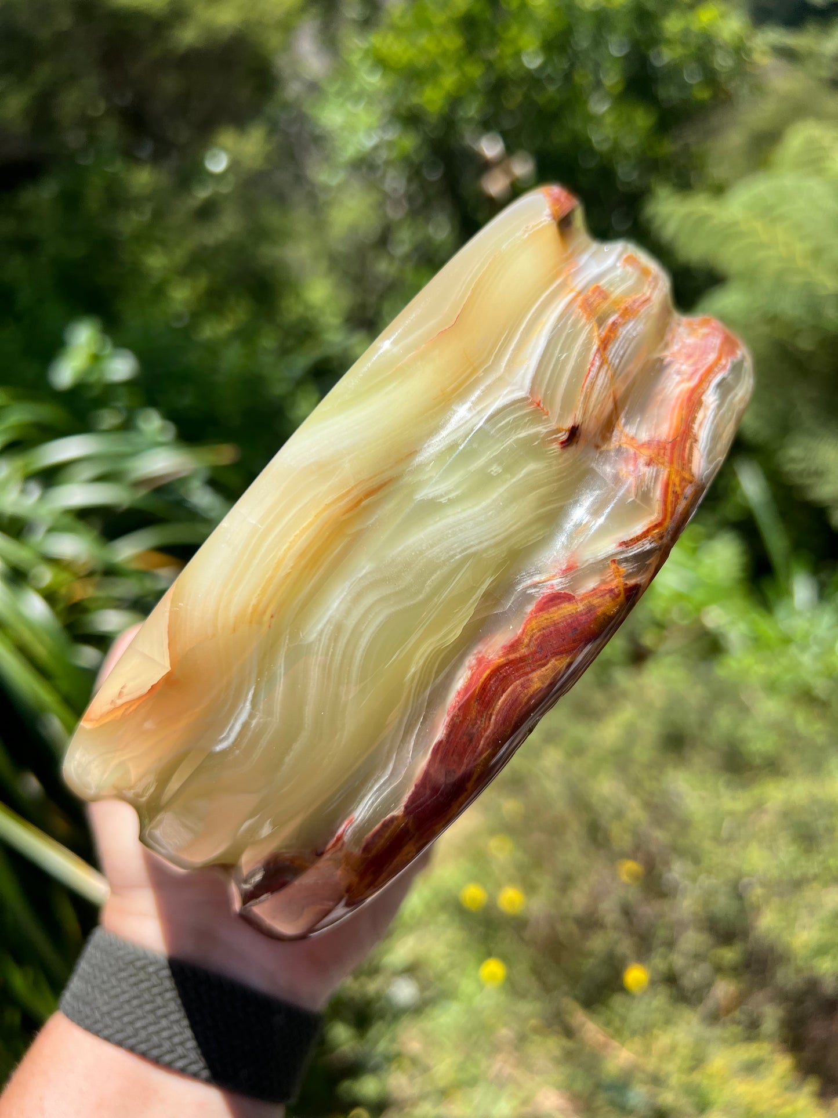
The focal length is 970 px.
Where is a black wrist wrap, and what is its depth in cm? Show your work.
Pixel: (191, 1020)
Endpoints: (73, 973), (305, 1064)
Size in pixels = √((305 - 73)² + (1064 - 973)²) = 249 px
True size ≈ 6.0 cm
Depth = focal length × true size / size in pixels = 970 × 6.0 / 249 = 23.4 cm
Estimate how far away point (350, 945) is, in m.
0.27
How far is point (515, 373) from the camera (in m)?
0.18
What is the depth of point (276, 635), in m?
0.17
